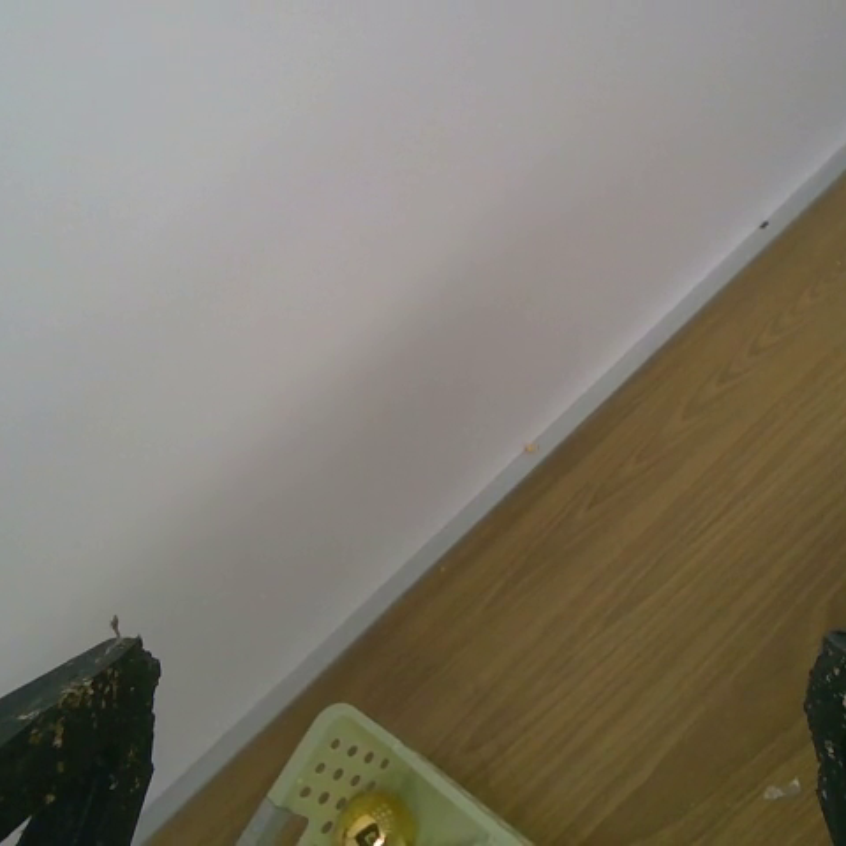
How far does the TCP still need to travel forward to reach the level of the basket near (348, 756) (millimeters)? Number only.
213
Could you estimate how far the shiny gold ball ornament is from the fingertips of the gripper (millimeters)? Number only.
358
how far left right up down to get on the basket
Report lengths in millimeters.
left: 75, down: 278
